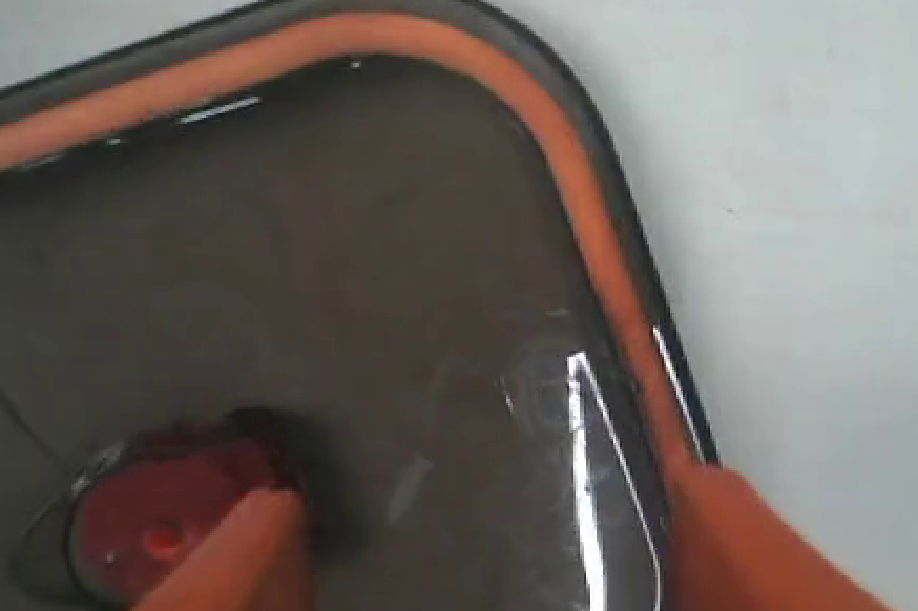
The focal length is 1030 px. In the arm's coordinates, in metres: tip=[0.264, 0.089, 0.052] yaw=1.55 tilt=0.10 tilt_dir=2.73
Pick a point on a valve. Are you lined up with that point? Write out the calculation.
Valve: pixel (152, 523)
Where the gripper would land: (477, 376)
Offset right in the picture ≈ -0.054 m
Offset up in the picture ≈ -0.021 m
Picture right, in the arm's axes = (cos(yaw), sin(yaw)) = (cos(1.55), sin(1.55)) = (0.021, 1.000)
Picture up, in the arm's axes = (-sin(yaw), cos(yaw)) = (-1.000, 0.021)
Move = offset right · picture right + offset up · picture up = -0.054 · (0.021, 1.000) + (-0.021) · (-1.000, 0.021) = (0.020, -0.054) m
New position = tip + move = (0.264, 0.089) + (0.020, -0.054) = (0.284, 0.035) m
Length of the move = √(0.020² + (-0.054)²) = 0.058 m
Lined up (within 0.02 m)? 0.058 ≥ 0.02, so no
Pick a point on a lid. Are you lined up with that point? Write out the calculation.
Lid: pixel (387, 238)
Where the gripper would land: (477, 376)
Offset right in the picture ≈ -0.015 m
Offset up in the picture ≈ 0.024 m
Picture right, in the arm's axes = (cos(yaw), sin(yaw)) = (cos(1.55), sin(1.55)) = (0.021, 1.000)
Picture up, in the arm's axes = (-sin(yaw), cos(yaw)) = (-1.000, 0.021)
Move = offset right · picture right + offset up · picture up = -0.015 · (0.021, 1.000) + 0.024 · (-1.000, 0.021) = (-0.024, -0.014) m
New position = tip + move = (0.264, 0.089) + (-0.024, -0.014) = (0.240, 0.075) m
Length of the move = √((-0.024)² + (-0.014)²) = 0.028 m
Lined up (within 0.02 m)? 0.028 ≥ 0.02, so no
